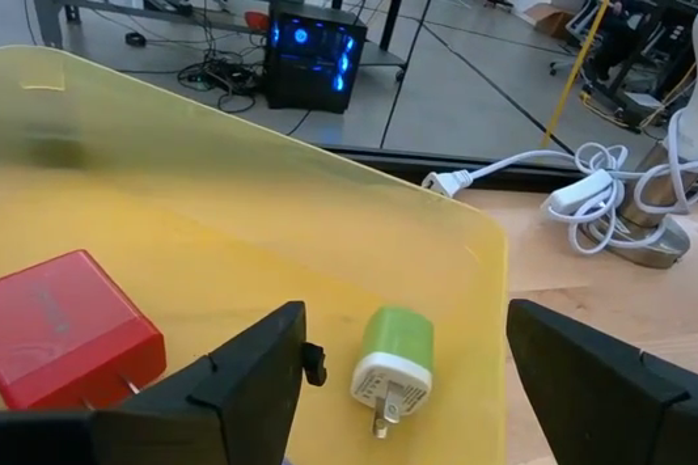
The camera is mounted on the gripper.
Were this image turned on its side clockwise, would the charger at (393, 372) be shown above or below the red block at (64, 339)?
1: below 2: above
Answer: 1
Does a tool sliding straight from the charger to the red block at (64, 339) move toward the image's left edge?
1: yes 2: no
Answer: 1
